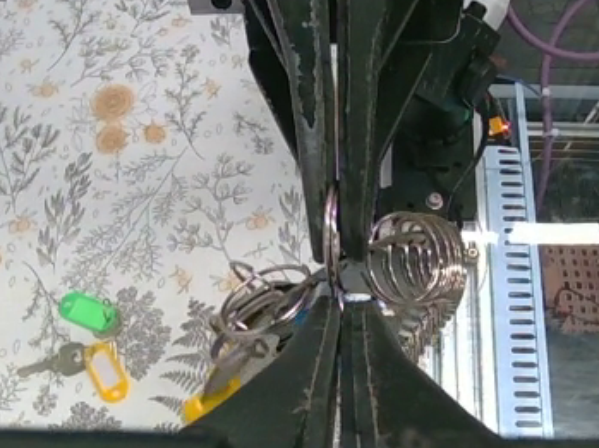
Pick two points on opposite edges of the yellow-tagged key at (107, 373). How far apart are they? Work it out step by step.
Real size: about 4.9 cm
Endpoints: (95, 343), (118, 400)
Apparent size = sqrt((118 - 95)^2 + (400 - 343)^2) = 61 px
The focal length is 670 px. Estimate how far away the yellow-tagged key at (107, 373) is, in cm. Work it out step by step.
Distance = focal length * real size / apparent size = 670 * 4.9 / 61 = 53.8 cm
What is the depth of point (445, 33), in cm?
19.1
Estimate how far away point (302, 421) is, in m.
0.080
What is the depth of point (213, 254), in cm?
54.7
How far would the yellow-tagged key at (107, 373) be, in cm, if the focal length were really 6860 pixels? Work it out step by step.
Distance = focal length * real size / apparent size = 6860 * 4.9 / 61 = 551.0 cm
